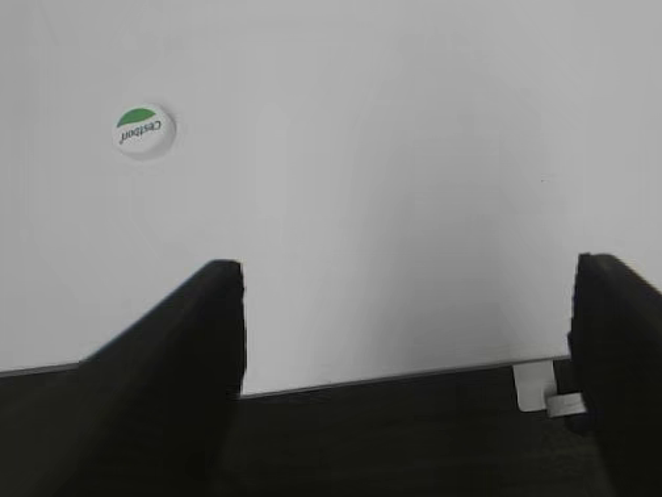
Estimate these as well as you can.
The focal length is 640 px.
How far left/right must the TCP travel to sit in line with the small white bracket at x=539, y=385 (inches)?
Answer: 3 inches right.
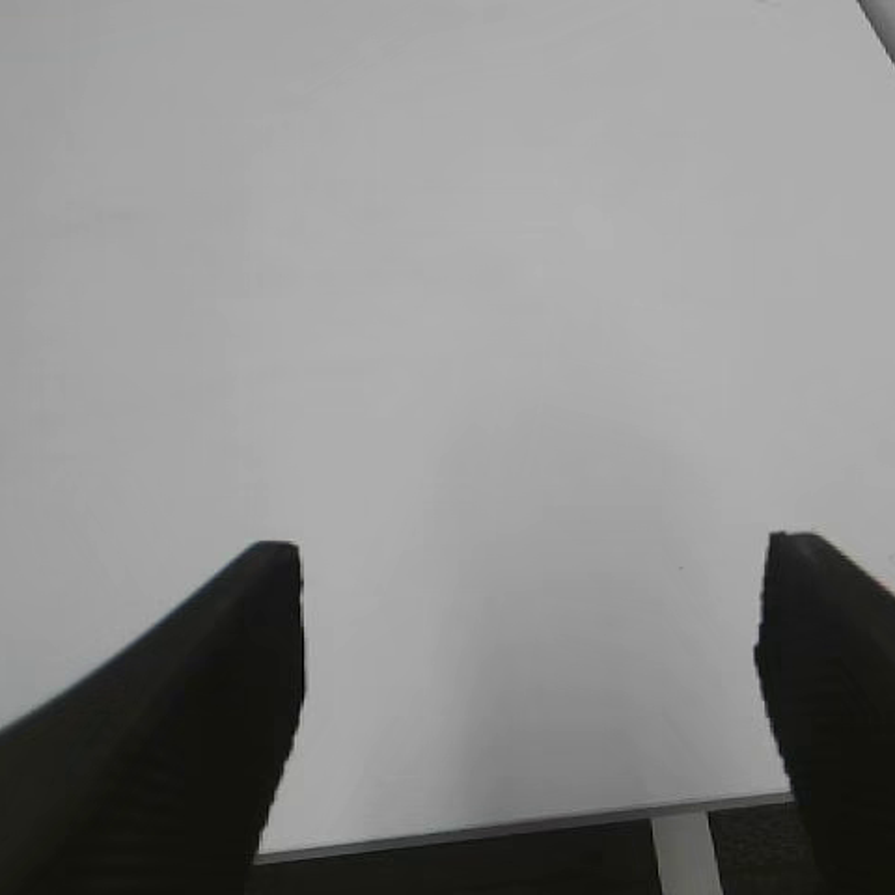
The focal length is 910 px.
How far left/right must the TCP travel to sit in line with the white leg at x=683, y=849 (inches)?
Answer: 2 inches right.
